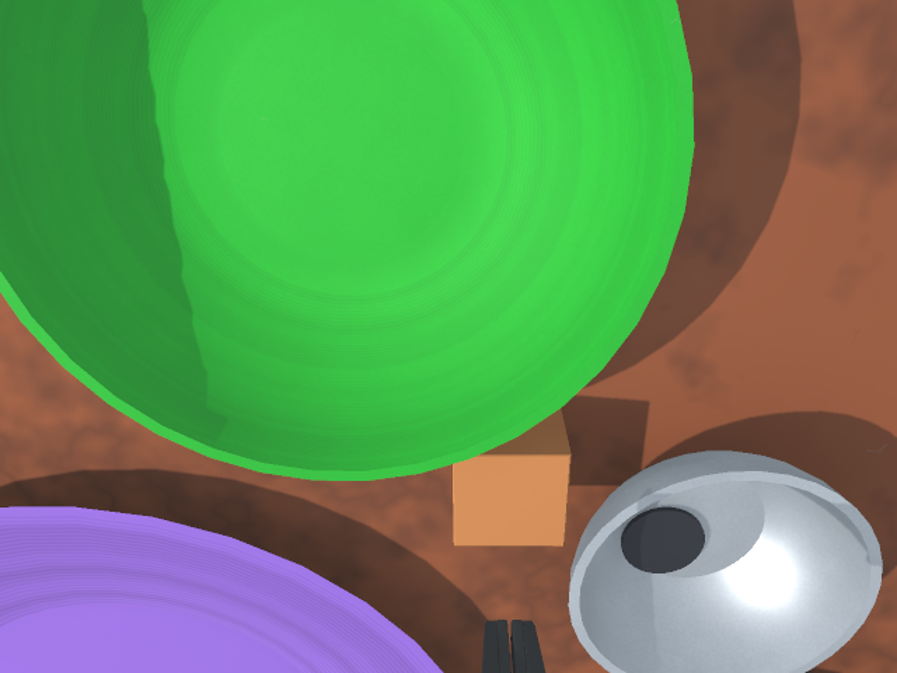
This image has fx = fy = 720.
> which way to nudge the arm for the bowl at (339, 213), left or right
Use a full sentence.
To center on the bowl at (339, 213), the arm must translate left.
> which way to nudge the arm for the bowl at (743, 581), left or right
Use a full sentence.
To center on the bowl at (743, 581), the arm must translate right.
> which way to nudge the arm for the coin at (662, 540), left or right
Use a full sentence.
To center on the coin at (662, 540), the arm must translate right.
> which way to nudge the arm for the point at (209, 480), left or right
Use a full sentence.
To center on the point at (209, 480), the arm must translate left.
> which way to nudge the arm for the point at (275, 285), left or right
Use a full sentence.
To center on the point at (275, 285), the arm must translate left.
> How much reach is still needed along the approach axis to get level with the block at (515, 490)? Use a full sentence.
Depth-wise, along the approach, the block at (515, 490) lies in front of the fingers by 0.046 m.
